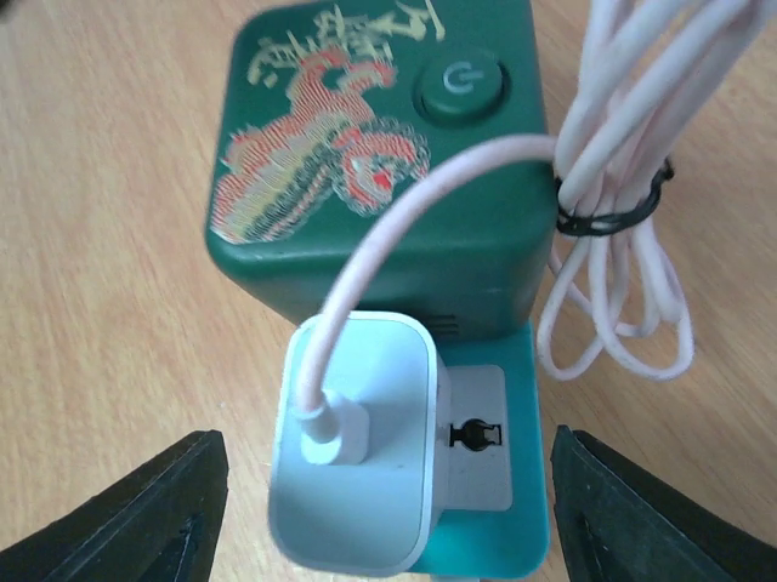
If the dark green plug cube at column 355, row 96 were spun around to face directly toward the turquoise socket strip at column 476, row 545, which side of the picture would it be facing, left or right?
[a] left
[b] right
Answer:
b
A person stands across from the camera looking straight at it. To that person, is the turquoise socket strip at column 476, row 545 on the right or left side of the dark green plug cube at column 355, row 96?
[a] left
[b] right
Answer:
a
